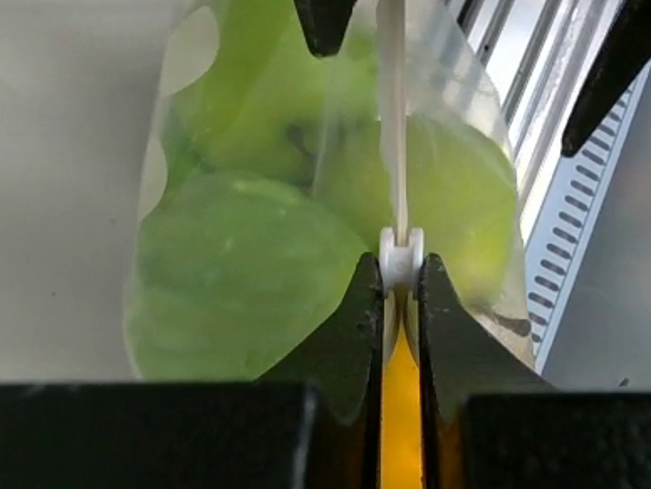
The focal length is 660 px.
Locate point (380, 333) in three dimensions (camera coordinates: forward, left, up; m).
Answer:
(0.101, -0.009, -0.013)

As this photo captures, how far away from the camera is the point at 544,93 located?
1.310 ft

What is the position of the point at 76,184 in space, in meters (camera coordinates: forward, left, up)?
(0.343, 0.123, 0.031)

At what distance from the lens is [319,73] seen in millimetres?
201

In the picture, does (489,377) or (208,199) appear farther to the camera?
(208,199)

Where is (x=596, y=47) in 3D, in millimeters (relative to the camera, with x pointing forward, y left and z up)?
(412, -182, 132)

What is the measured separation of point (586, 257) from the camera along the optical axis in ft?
1.309

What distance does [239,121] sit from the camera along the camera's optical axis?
0.203m

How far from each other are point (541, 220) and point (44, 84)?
28.6 cm

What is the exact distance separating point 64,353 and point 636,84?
0.378 m

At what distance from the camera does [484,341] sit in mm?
96

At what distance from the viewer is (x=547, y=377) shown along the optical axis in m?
0.389

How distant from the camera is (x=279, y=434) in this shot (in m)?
0.035

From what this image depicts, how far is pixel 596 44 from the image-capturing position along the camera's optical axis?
0.409m

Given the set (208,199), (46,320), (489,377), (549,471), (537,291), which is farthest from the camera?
(537,291)

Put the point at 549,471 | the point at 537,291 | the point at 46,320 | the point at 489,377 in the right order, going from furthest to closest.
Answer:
the point at 537,291, the point at 46,320, the point at 489,377, the point at 549,471

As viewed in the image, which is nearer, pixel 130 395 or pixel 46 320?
pixel 130 395

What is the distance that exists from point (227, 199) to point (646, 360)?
327mm

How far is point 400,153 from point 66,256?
0.251 metres

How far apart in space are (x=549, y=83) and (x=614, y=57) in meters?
0.314

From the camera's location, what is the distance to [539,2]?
1.322ft

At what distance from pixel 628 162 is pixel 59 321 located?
1.135 feet
